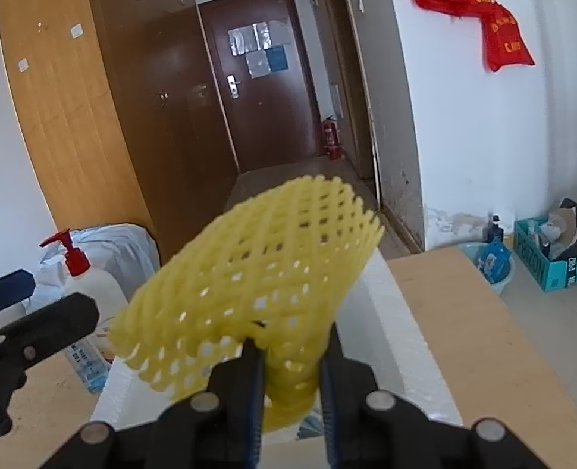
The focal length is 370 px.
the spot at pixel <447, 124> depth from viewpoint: 4.6 feet.
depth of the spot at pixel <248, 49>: 11.6 feet.
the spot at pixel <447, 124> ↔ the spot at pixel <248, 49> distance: 9.3 feet.
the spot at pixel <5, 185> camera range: 4.3 feet.
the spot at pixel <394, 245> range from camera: 6.6 feet.
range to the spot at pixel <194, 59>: 9.7 feet.
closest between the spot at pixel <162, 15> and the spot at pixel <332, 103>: The spot at pixel <162, 15>.
